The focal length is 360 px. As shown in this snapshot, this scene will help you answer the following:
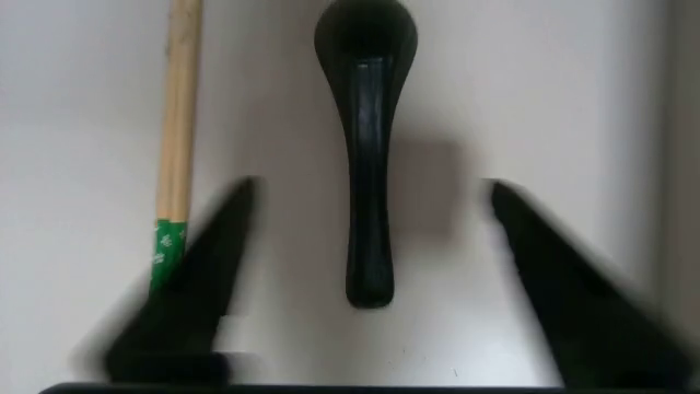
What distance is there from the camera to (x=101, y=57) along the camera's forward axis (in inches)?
6.84

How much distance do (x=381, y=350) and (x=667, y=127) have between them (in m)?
0.174

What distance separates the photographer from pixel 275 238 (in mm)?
179

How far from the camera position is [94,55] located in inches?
6.83

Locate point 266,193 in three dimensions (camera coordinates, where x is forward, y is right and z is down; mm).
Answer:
(178, -41, -2)

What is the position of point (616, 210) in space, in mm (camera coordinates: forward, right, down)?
(177, 135, 7)

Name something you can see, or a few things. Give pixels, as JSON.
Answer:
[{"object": "black spoon", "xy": [368, 164]}]

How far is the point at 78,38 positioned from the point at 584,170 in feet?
0.846

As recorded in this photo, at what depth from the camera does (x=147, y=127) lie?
17.8cm

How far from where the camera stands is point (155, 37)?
0.174 meters

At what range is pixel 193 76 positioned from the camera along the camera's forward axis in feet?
0.562

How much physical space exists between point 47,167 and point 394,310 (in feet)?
0.616

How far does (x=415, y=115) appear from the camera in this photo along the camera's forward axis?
17.4 cm

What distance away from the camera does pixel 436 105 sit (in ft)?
0.572

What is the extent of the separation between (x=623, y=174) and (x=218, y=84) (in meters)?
0.207
